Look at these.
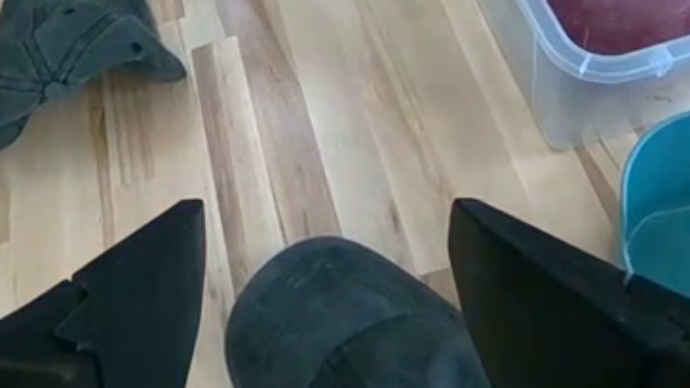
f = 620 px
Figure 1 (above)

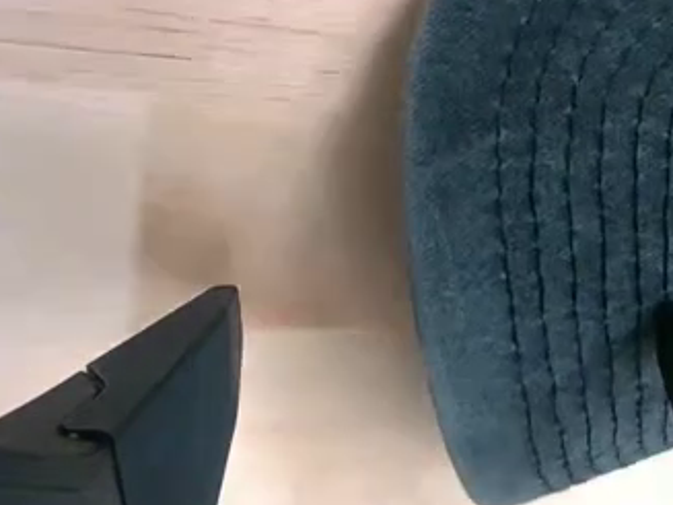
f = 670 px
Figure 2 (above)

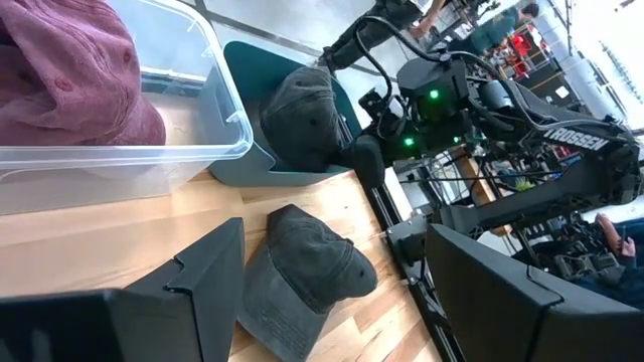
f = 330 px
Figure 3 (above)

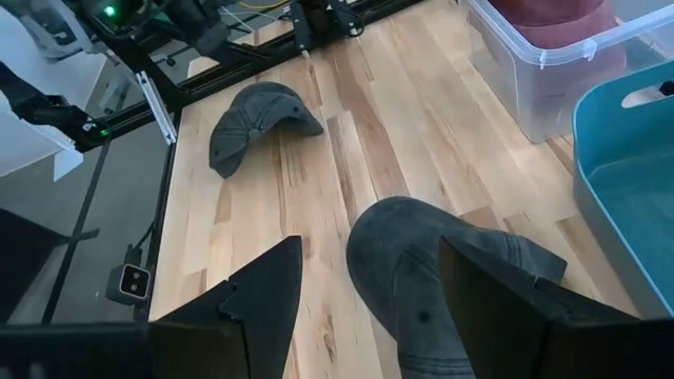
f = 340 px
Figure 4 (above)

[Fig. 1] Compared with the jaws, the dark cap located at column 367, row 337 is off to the right.
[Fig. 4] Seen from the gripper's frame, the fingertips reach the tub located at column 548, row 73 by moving 0.180 metres to the right, 0.047 metres up and 0.237 metres forward.
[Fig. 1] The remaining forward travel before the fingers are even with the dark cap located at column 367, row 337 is 0.197 metres.
